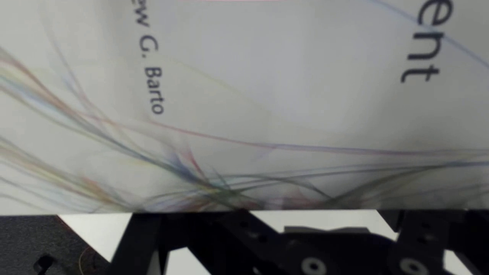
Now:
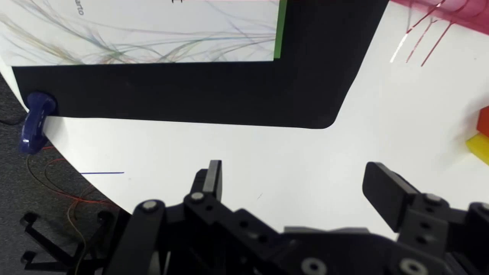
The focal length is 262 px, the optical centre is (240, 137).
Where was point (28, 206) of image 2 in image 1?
[44, 248]
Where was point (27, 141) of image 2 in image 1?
out of view
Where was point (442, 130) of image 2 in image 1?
out of view
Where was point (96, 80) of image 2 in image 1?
out of view
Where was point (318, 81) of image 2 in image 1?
out of view
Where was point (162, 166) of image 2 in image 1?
hidden
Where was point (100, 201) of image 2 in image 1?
hidden
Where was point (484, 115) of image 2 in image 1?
out of view
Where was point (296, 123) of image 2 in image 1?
out of view
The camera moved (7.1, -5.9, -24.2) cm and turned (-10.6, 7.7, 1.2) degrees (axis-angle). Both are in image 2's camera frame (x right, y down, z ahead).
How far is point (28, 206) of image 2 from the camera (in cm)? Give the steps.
In image 1: (44, 248)
Lens distortion: small
With the camera's turn undone = (44, 248) rotated by (10.6, -7.7, -1.2) degrees = (0, 208)
Parallax in x = 0 - 28 = -28 px
Pixels from centre = 0 - 240 = -240 px
Depth = (focal length * move right - pixels from centre * move ahead) / parallax = (262 * 7.1 - (-240) * (-24.2)) / (-28) = (1860.2 - 5808) / (-28) = -3947.8 / (-28) = 141.0 cm
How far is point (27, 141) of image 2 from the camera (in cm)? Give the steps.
In image 1: out of view, so can't triangulate
Depth by eye: about 32.5 cm
